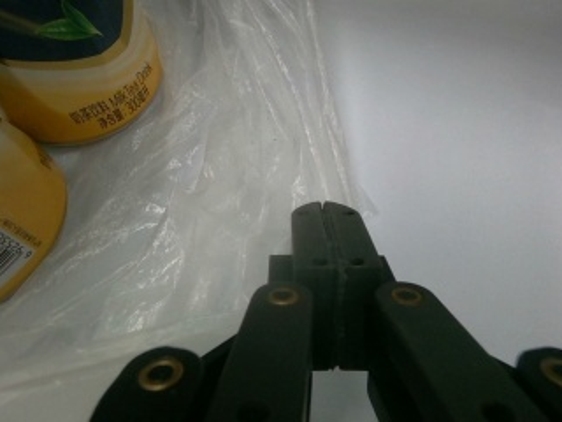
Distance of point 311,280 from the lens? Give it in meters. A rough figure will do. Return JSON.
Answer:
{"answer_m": 0.08}
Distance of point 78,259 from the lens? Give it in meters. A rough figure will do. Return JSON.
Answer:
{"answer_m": 0.10}
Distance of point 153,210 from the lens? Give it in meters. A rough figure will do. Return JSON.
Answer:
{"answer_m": 0.11}
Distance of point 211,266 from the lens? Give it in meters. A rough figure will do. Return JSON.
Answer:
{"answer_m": 0.11}
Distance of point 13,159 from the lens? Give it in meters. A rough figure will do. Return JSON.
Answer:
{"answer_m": 0.10}
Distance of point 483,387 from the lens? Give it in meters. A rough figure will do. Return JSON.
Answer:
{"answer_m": 0.05}
